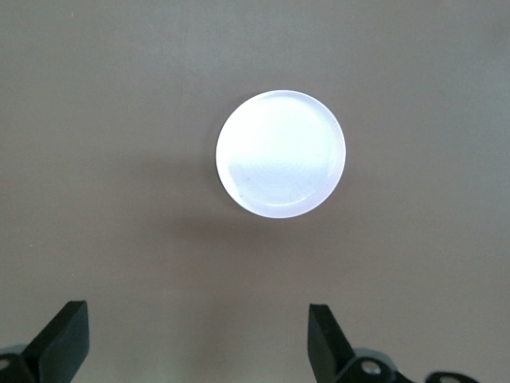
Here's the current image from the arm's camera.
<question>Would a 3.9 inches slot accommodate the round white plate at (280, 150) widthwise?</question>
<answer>nope</answer>
